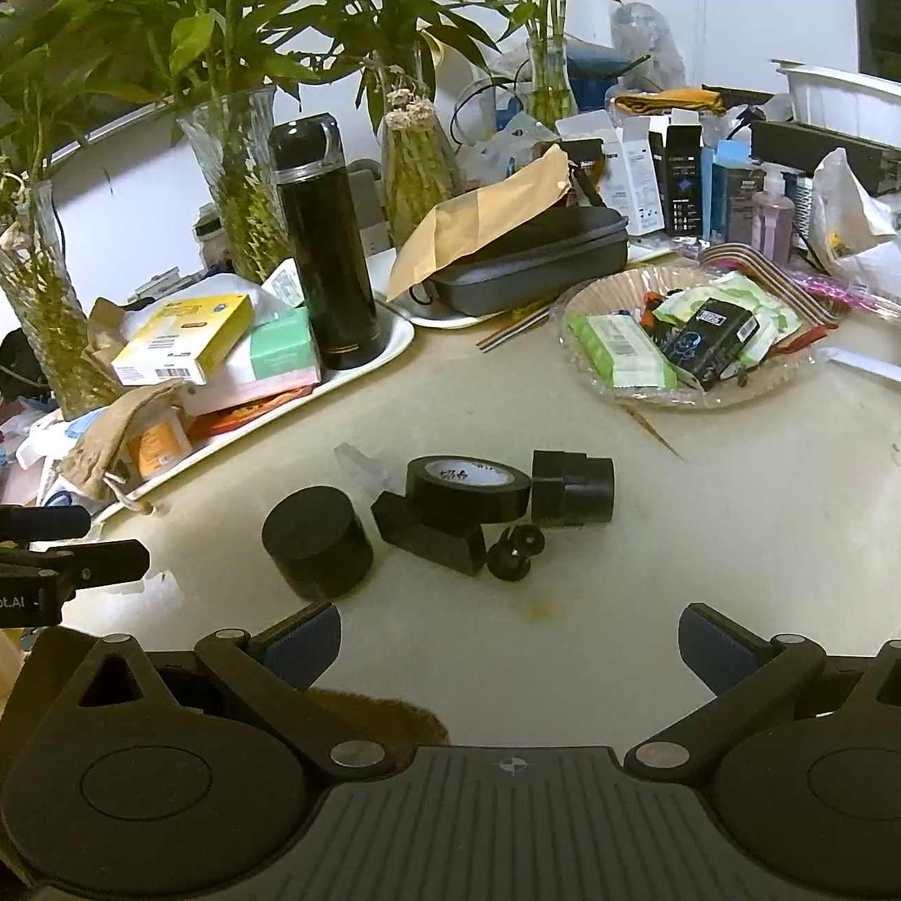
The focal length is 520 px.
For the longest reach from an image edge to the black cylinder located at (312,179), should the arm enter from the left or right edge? right
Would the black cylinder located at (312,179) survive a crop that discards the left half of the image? no
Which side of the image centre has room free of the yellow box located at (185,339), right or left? right
